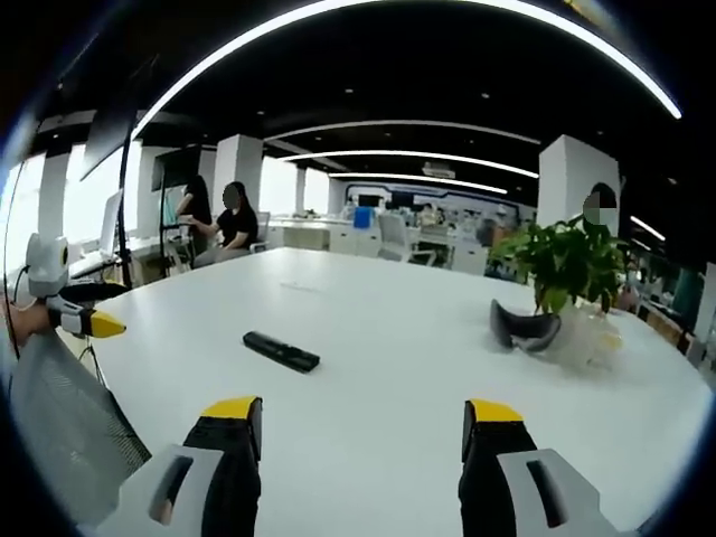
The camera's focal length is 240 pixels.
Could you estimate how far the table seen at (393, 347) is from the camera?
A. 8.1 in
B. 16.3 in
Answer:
B.
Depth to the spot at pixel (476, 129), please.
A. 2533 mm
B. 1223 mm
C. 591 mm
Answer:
A.
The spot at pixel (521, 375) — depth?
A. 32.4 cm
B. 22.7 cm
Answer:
A.
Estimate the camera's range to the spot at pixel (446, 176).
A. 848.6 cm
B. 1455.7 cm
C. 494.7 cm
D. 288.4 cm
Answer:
C.
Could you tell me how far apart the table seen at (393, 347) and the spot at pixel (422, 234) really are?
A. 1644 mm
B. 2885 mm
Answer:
B.
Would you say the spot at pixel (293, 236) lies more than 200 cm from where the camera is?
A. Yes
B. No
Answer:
A.
